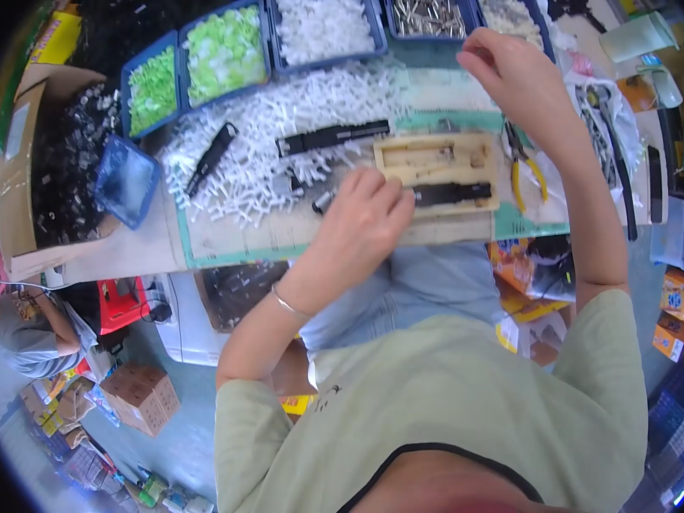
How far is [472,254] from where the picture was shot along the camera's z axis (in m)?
0.350

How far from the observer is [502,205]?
0.279 m

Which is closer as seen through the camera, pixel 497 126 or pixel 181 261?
pixel 497 126

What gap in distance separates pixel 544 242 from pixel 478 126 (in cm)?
38.6

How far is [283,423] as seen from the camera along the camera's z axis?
0.260 m

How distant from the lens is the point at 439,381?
0.210 meters

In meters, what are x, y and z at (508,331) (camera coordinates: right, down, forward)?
(0.493, 0.226, 0.650)

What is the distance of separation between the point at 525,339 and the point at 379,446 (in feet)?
2.297

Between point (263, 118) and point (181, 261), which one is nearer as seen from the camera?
point (263, 118)

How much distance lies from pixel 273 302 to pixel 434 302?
24.6 centimetres

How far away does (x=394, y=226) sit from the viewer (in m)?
0.214

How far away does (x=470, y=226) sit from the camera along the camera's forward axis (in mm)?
292

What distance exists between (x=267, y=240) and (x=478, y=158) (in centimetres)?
27.1

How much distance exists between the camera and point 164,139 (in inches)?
11.66

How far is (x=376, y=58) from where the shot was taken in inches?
9.73

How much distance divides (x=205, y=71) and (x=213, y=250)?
238 mm

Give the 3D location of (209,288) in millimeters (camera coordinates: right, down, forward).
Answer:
(-387, 91, 696)

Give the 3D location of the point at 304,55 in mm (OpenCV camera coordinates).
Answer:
(-44, -216, 221)

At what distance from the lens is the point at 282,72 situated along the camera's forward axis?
0.232 meters

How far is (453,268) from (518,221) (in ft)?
0.378
